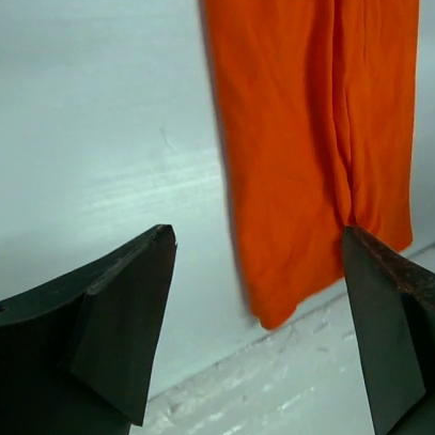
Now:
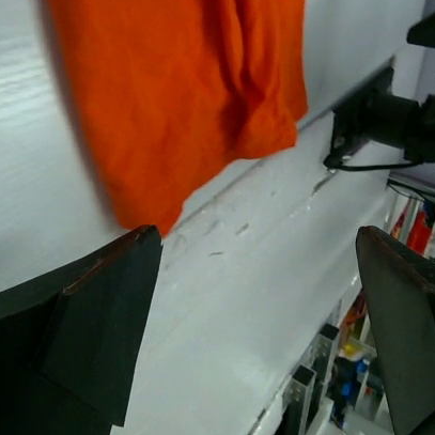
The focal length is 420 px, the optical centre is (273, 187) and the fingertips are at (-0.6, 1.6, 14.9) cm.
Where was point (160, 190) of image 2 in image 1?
[281, 294]
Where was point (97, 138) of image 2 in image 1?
[246, 255]
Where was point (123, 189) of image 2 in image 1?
[257, 291]
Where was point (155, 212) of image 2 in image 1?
[276, 307]
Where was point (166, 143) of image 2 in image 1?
[289, 262]
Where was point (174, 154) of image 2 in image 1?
[294, 270]
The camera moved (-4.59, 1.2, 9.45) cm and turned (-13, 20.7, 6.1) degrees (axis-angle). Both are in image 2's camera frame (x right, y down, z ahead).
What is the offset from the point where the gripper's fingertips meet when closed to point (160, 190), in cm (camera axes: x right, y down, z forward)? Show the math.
In image 1: (281, 294)
Lens distortion: small
Without the rotation = (281, 294) rotated by (13, -20.7, -6.1) degrees = (132, 206)
Parallax in x = 132 - 160 = -28 px
Pixels from centre = 132 - 273 = -141 px
Depth = (focal length * move right - pixels from centre * move ahead) / parallax = (420 * (-4.59) - (-141) * 9.45) / (-28) = (-1927.8 - (-1332.45)) / (-28) = -595.35 / (-28) = 21.3 cm
Right of the camera = (x - centre x) * depth / focal length = (160 - 273) * 21.3 / 420 = -5.7 cm
Down from the camera = (y - centre y) * depth / focal length = (190 - 187) * 21.3 / 420 = 0.2 cm
From the fingertips = (right, down, depth) - fingertips = (-5.7, 0.2, 21.3) - (-0.6, 1.6, 14.9) = (-5.1, -1.4, 6.4) cm
If I closed now, would that point be between the fingertips? no
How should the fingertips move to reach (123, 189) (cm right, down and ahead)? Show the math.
In image 1: (257, 291)
Lens distortion: small, but the shift is too small to rely on once the turn is undone
Estimated depth ≈ 19.8 cm
Right of the camera = (x - centre x) * depth / focal length = (123 - 273) * 19.8 / 420 = -7.1 cm
Down from the camera = (y - centre y) * depth / focal length = (189 - 187) * 19.8 / 420 = 0.1 cm
From the fingertips = (right, down, depth) - fingertips = (-7.1, 0.1, 19.8) - (-0.6, 1.6, 14.9) = (-6.5, -1.5, 4.9) cm
If I closed now, would that point be between the fingertips? no
